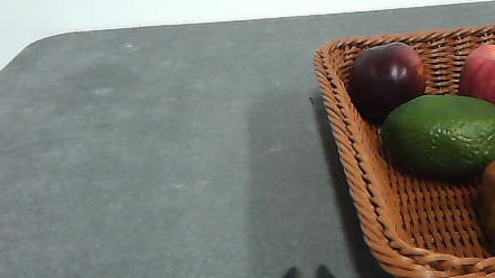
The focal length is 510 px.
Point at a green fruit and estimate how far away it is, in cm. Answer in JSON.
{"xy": [440, 136], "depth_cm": 31.7}
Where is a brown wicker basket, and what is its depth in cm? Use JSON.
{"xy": [418, 221], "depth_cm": 30.9}
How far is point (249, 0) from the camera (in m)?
0.693
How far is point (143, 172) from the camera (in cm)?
38.8
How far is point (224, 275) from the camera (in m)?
0.292
